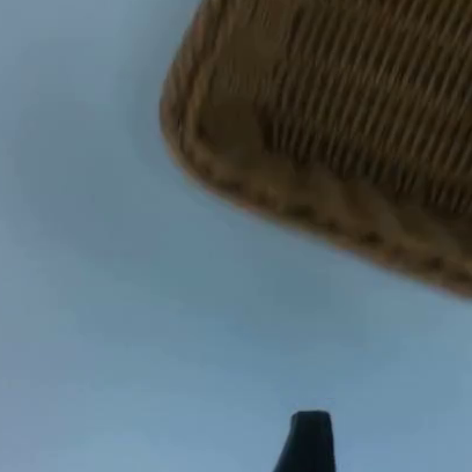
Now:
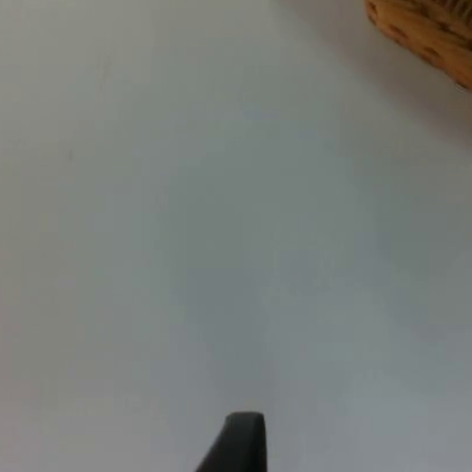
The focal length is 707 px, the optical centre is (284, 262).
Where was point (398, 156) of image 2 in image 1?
[328, 302]
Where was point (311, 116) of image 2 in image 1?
[219, 278]
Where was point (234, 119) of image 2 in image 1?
[133, 304]
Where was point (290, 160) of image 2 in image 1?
[207, 336]
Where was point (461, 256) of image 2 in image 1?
[420, 403]
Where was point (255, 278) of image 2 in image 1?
out of view
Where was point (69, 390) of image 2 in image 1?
out of view
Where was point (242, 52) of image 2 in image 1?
[122, 220]
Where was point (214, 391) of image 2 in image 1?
out of view
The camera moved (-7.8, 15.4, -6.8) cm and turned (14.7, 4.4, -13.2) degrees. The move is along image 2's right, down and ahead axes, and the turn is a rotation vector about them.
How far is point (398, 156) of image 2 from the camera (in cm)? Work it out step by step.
Same point in image 1: (328, 302)
Lens distortion: small
With the camera's turn undone = (328, 302) rotated by (-14.7, -4.4, 13.2) degrees = (242, 492)
Disparity in y = 492 - 156 = 336 px
Pixels from centre = 492 - 262 = 230 px
Depth = (focal length × move down - pixels from centre × move ahead) / disparity = (707 × 15.4 - 230 × (-6.8)) / 336 = (10887.8 - (-1564)) / 336 = 12451.8 / 336 = 37.1 cm
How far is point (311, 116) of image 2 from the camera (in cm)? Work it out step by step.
Same point in image 1: (219, 278)
Lens distortion: small
With the camera's turn undone = (219, 278) rotated by (-14.7, -4.4, 13.2) degrees = (137, 441)
Disparity in y = 441 - 116 = 325 px
Pixels from centre = 441 - 262 = 179 px
Depth = (focal length × move down - pixels from centre × move ahead) / disparity = (707 × 15.4 - 179 × (-6.8)) / 325 = (10887.8 - (-1217.2)) / 325 = 12105 / 325 = 37.2 cm
